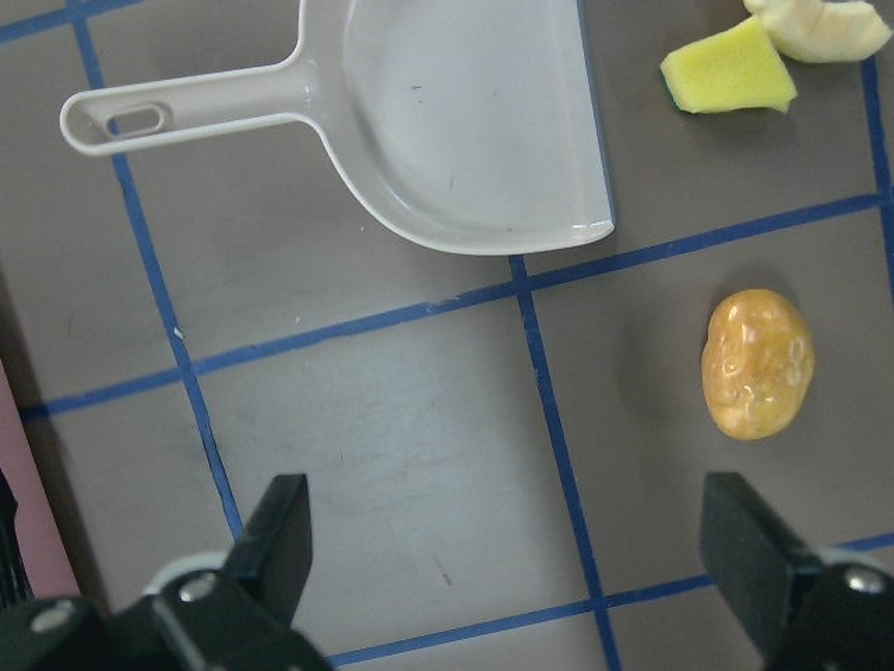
[request] I'm curious how long the handle at (x=104, y=122) is. (in inches)
[reply] 5.7
[request] open gripper how much for the handle at (x=104, y=122), in inches?
[reply] 1.4
